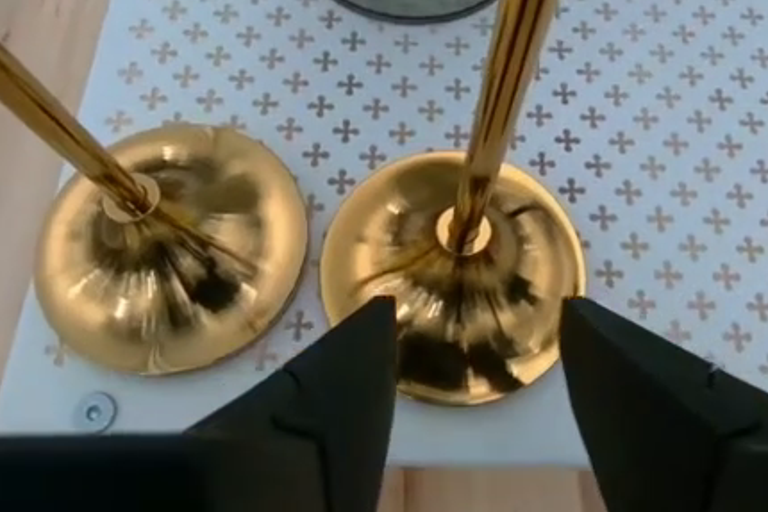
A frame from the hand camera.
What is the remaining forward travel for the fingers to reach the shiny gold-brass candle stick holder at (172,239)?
0.025 metres
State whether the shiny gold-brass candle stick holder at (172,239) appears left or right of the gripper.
left
